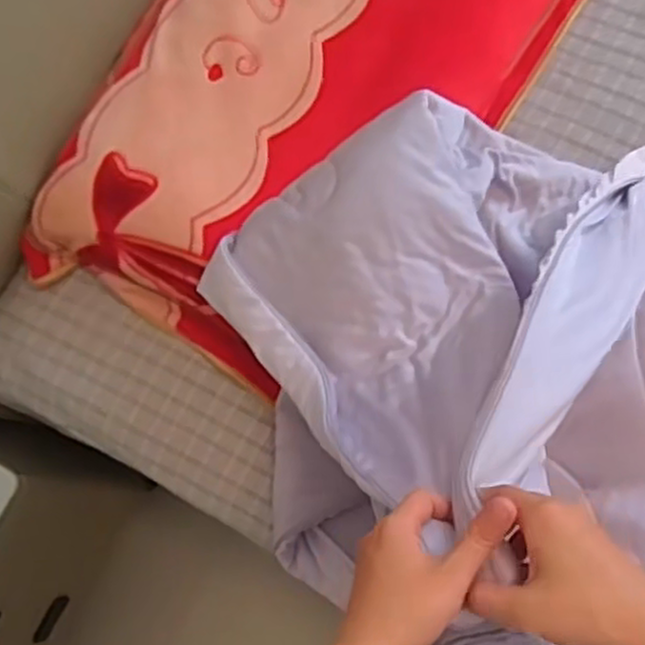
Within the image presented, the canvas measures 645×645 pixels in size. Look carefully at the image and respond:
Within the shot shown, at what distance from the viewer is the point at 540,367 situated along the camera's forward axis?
0.545 m

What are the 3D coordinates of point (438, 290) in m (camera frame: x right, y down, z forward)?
(0.117, -0.030, 0.728)

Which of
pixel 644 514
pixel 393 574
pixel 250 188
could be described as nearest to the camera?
pixel 393 574

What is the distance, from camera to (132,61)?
92.5 centimetres

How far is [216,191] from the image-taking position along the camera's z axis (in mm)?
861

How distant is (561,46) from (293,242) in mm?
443

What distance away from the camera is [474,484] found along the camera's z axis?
45.1 cm

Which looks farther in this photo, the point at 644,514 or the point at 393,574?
the point at 644,514

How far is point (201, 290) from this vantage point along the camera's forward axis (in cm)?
81.0

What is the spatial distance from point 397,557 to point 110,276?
2.099ft

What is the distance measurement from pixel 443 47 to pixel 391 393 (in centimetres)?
43.0

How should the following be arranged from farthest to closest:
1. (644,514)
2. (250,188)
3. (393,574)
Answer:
(250,188) → (644,514) → (393,574)

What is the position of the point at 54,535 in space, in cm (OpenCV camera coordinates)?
(-41.1, 34.1, 121.8)

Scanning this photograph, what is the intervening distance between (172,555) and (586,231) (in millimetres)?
1423

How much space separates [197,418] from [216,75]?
389mm

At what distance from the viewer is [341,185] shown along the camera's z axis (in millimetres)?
755

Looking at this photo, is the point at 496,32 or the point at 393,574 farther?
the point at 496,32

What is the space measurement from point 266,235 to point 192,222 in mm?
117

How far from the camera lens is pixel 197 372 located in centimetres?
91.2

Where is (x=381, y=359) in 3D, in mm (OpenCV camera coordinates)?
(60, 38, 718)

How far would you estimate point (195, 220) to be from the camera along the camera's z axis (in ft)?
2.804

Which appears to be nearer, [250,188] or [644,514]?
[644,514]

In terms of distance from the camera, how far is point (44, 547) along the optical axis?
120.1 cm
